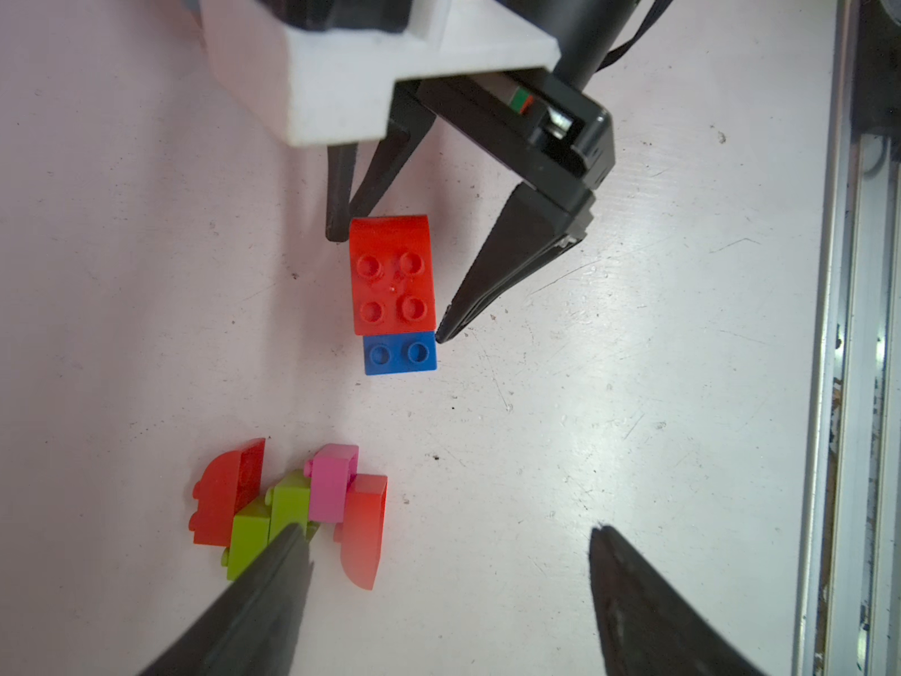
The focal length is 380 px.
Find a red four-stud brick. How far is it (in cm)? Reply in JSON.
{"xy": [393, 275], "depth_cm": 16.7}
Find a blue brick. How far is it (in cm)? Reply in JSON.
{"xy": [399, 357], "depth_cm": 17.3}
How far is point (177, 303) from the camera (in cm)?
23.5
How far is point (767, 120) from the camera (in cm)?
26.2
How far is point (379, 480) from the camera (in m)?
0.227
